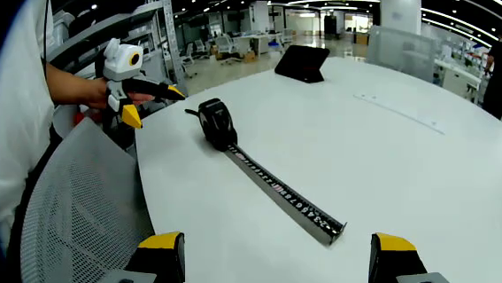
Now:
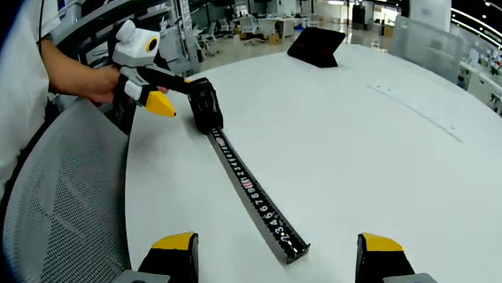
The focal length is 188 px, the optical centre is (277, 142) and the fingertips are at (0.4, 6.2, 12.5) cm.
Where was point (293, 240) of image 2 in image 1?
[331, 224]
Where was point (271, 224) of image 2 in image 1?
[309, 216]
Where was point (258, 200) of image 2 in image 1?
[292, 200]
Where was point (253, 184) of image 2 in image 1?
[284, 188]
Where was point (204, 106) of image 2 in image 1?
[221, 125]
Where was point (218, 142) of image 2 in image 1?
[238, 157]
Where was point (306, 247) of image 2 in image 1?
[342, 227]
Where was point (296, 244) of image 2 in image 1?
[333, 227]
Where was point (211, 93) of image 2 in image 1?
[226, 112]
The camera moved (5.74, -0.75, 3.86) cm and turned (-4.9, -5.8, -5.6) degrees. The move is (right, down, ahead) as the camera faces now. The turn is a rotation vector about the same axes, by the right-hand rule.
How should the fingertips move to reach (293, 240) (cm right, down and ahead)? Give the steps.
Same point in image 1: (331, 224)
Lens distortion: too large to triangulate
Depth: about 15.7 cm
Right of the camera: about 1.5 cm
Down from the camera: about 9.1 cm
Offset = (right, down, depth) - fingertips = (1.5, 9.1, 15.7) - (0.4, 6.2, 12.5) = (1.1, 2.9, 3.2) cm
Would the fingertips close on that exact spot? no
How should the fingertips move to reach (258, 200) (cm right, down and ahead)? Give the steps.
Same point in image 1: (292, 200)
Lens distortion: small
Without the rotation = (292, 200) rotated by (4.9, 5.8, 5.6) degrees = (306, 185)
Parallax in x = 306 - 258 = 48 px
Pixels from centre = 306 - 277 = 29 px
Depth = (focal length * move right - pixels from centre * move ahead) / parallax = (188 * 5.74 - 29 * 3.86) / 48 = (1079.12 - 111.94) / 48 = 967.18 / 48 = 20.1 cm
Right of the camera: about -2.2 cm
Down from the camera: about 6.6 cm
Offset = (right, down, depth) - fingertips = (-2.2, 6.6, 20.1) - (0.4, 6.2, 12.5) = (-2.6, 0.4, 7.6) cm
Would the fingertips close on that exact spot? no
